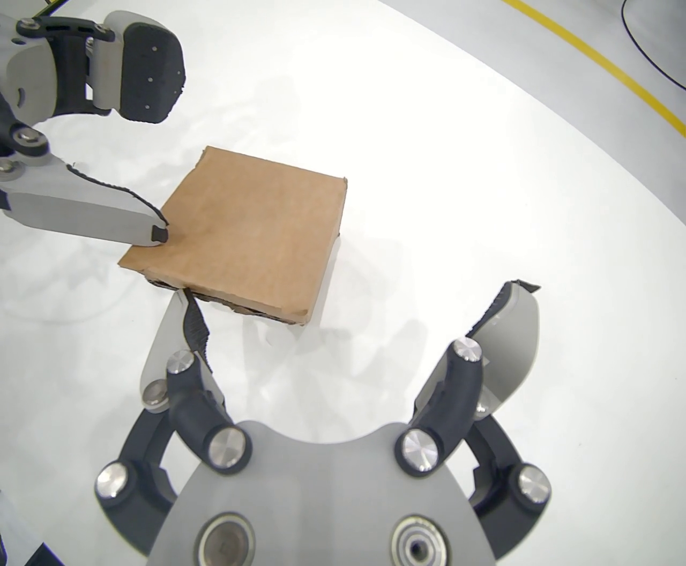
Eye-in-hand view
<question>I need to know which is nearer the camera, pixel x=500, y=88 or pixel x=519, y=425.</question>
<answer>pixel x=519, y=425</answer>
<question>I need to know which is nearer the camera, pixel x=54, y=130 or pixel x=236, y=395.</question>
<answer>pixel x=236, y=395</answer>
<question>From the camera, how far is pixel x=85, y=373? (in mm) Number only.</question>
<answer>197</answer>
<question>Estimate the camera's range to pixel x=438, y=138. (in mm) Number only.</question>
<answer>229</answer>
